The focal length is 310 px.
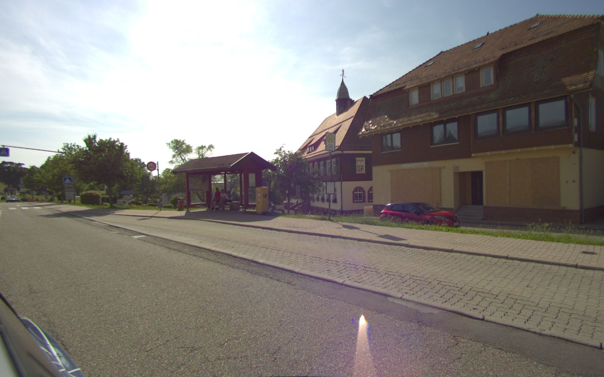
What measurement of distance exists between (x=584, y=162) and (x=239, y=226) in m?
17.5

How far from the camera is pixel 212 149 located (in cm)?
7739

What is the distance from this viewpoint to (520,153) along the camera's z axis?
18223 millimetres

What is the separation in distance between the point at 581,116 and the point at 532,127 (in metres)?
2.07

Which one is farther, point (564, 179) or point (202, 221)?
point (564, 179)

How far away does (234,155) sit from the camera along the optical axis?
1751 cm

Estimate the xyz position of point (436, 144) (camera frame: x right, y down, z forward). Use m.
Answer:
(10.05, -3.05, 22.67)

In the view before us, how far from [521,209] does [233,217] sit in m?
16.3

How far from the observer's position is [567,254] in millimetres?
5842

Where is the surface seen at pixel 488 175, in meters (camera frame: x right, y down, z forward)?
(12.01, -0.76, 19.71)

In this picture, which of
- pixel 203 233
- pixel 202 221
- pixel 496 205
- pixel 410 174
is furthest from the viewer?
pixel 410 174

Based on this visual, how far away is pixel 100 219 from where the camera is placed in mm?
16845

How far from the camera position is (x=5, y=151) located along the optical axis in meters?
31.0

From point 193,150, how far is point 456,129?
66372 mm

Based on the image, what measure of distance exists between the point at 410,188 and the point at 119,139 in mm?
24058

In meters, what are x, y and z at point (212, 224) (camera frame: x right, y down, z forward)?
(-3.51, 1.49, 12.99)

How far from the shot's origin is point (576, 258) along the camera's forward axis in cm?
561

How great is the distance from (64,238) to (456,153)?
2180 centimetres

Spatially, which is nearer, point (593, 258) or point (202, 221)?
point (593, 258)

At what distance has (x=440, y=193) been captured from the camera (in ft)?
73.6

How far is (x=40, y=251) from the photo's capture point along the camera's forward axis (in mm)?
7664

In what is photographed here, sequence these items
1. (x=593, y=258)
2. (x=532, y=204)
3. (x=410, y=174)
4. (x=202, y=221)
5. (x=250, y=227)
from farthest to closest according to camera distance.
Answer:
(x=410, y=174), (x=532, y=204), (x=202, y=221), (x=250, y=227), (x=593, y=258)

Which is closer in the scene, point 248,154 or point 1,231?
point 1,231
